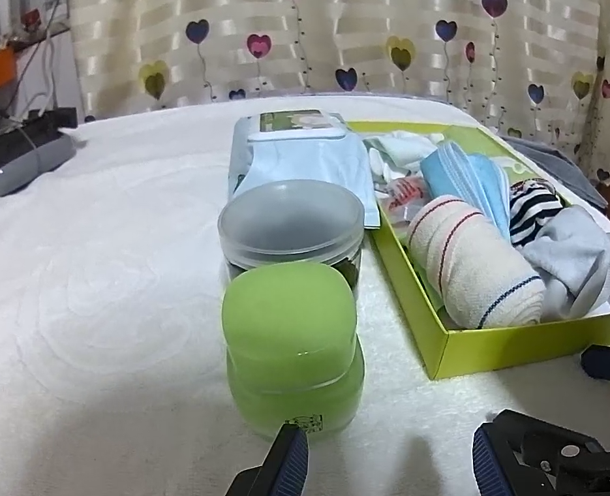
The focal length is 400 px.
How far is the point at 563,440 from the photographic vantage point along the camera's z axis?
109mm

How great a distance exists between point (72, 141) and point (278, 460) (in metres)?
0.540

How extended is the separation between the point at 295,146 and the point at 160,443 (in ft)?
0.593

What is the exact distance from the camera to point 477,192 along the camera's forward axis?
0.224m

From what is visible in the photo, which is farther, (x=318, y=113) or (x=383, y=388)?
(x=318, y=113)

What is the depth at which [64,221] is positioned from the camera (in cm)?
32.8

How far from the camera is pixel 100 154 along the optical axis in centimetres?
45.7

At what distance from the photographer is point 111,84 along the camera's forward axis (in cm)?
61.6

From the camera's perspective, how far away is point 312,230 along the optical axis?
0.603ft

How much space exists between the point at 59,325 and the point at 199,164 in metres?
0.220

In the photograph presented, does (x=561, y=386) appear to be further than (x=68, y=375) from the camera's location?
No

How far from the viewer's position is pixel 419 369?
0.600ft

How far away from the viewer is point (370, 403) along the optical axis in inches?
6.66

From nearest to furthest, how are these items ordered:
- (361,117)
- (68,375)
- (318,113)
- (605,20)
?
(68,375) < (318,113) < (361,117) < (605,20)

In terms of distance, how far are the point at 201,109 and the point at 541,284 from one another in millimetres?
525

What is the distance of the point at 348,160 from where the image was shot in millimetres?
249

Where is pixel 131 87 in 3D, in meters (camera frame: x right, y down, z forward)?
(-0.326, -0.302, 0.652)

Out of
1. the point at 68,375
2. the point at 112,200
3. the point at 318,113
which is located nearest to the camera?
the point at 68,375

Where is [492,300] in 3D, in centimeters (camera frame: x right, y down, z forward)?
(8.1, 2.1, 15.9)

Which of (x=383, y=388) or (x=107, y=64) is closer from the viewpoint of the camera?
(x=383, y=388)

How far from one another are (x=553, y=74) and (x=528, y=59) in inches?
3.23

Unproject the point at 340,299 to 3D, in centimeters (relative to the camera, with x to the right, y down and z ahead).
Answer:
(1.2, 1.8, 14.2)

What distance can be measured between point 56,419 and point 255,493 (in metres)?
0.151
